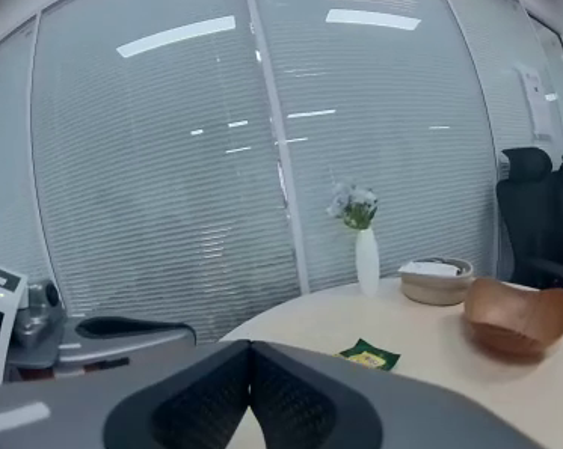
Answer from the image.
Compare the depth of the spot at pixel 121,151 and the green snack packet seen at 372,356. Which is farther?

the spot at pixel 121,151

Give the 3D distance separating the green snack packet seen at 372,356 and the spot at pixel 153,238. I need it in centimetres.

79.7 cm

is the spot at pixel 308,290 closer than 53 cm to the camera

no

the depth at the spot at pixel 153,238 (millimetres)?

780 mm

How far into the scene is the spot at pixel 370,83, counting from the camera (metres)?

0.825 m

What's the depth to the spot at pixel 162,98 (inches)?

28.9 in

